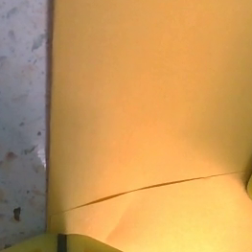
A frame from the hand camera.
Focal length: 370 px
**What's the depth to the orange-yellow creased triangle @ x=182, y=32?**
0.092 metres.

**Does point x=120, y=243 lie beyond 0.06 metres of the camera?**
Yes.

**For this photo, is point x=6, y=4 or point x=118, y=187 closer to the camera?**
Point x=6, y=4.

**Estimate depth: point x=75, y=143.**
0.085 metres.

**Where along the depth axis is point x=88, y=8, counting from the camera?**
0.076 metres.

